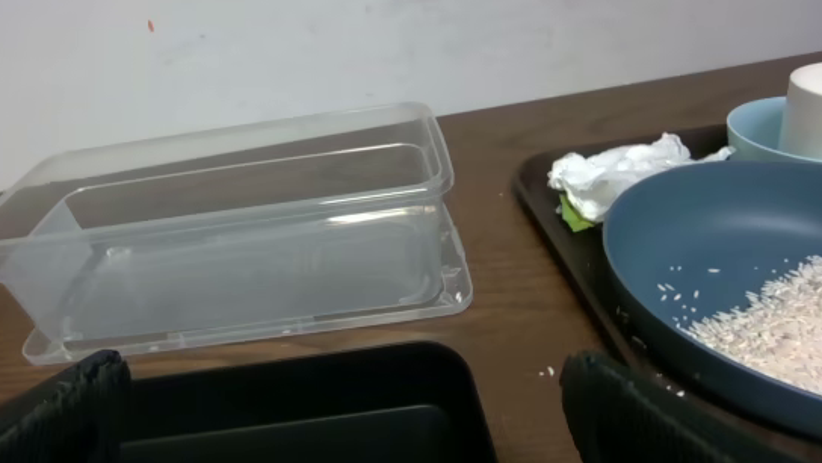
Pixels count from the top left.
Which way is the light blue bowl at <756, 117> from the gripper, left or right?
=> I'd say right.
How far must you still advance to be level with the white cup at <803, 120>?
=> 249mm forward.
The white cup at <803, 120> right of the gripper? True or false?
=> true
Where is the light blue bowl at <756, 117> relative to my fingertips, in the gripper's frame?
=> Move 324mm right, 35mm down and 304mm forward.
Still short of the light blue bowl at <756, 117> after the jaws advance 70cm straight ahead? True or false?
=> false
